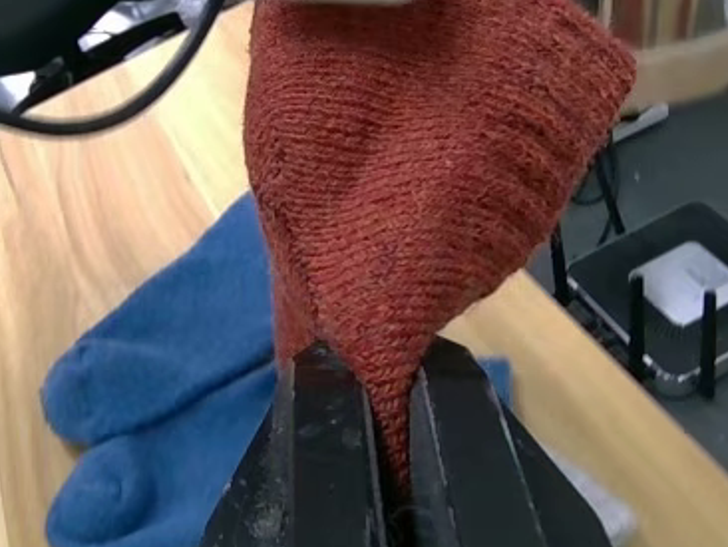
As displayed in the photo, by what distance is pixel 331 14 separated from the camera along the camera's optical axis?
0.327ft

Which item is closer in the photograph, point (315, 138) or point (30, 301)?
point (315, 138)

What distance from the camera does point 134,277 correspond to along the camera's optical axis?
1.408ft

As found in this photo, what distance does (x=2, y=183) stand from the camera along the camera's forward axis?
0.521m

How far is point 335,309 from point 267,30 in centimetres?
3.9

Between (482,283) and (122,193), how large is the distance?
42.7cm

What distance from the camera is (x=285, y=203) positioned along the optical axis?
97mm

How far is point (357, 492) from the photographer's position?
6.4cm

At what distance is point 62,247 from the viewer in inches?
18.20

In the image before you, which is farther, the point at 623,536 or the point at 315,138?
the point at 623,536

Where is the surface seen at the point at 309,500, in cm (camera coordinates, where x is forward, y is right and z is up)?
(6.3, -0.5, -1.9)

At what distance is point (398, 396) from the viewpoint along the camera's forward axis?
0.266 ft

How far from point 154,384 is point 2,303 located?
158 mm

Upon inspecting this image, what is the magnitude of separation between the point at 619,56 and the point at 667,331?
965mm

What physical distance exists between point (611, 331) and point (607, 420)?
0.737 metres

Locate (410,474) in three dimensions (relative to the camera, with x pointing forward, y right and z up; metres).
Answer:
(0.076, 0.004, -0.020)

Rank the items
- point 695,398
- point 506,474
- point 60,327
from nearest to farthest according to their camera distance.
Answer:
point 506,474 < point 60,327 < point 695,398

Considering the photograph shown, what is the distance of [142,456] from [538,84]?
0.876ft

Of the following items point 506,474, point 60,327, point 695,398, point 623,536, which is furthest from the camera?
point 695,398

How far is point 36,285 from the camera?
0.444 metres

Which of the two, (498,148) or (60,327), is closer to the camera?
(498,148)

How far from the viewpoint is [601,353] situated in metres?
0.322

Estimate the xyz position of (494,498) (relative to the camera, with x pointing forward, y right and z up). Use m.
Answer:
(0.066, 0.011, -0.019)
